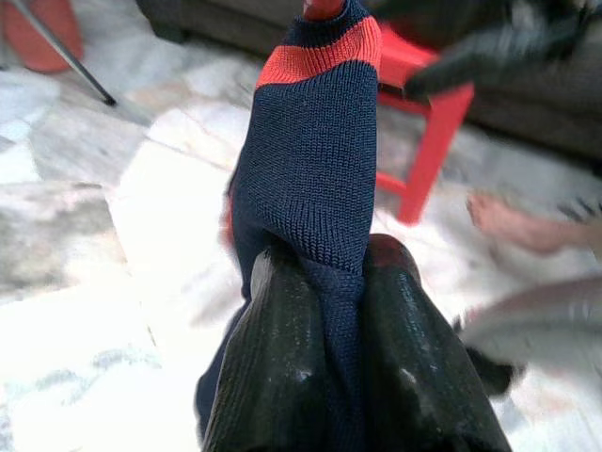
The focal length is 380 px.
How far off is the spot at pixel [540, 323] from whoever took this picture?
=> around 14.0in
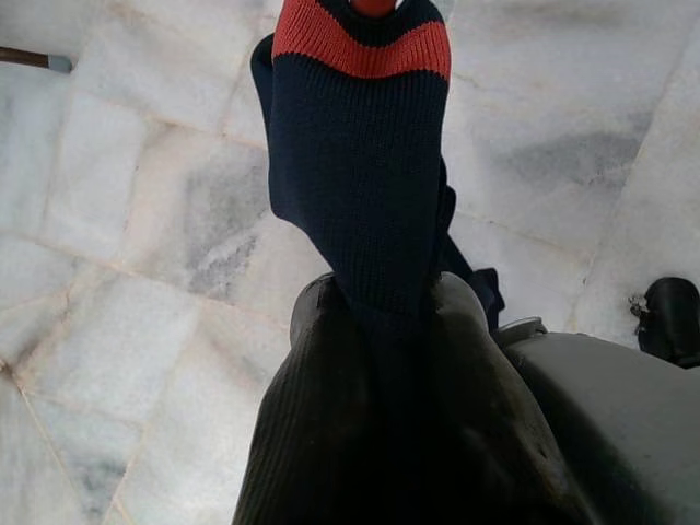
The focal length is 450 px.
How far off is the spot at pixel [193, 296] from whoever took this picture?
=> around 26.7in
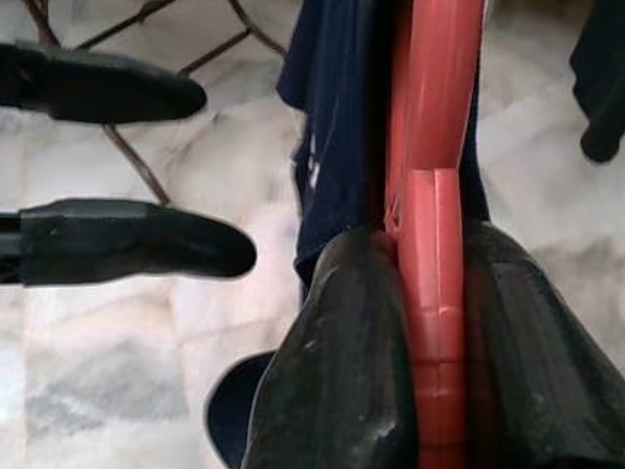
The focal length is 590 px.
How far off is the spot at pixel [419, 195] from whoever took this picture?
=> around 2.9in
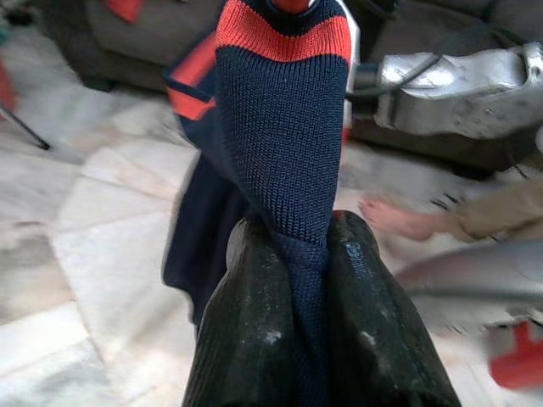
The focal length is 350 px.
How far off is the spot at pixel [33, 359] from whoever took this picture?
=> around 29.1in
